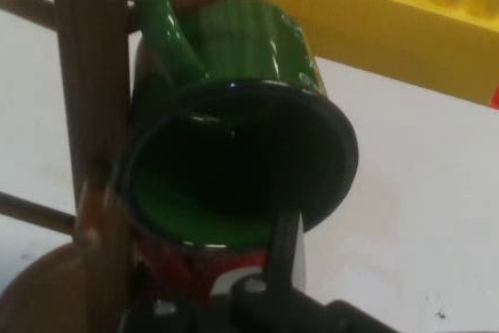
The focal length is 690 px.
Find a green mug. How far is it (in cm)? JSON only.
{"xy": [240, 141], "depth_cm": 33.3}
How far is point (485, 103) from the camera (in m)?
0.98
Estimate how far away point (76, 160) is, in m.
0.27
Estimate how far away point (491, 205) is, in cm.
56.4
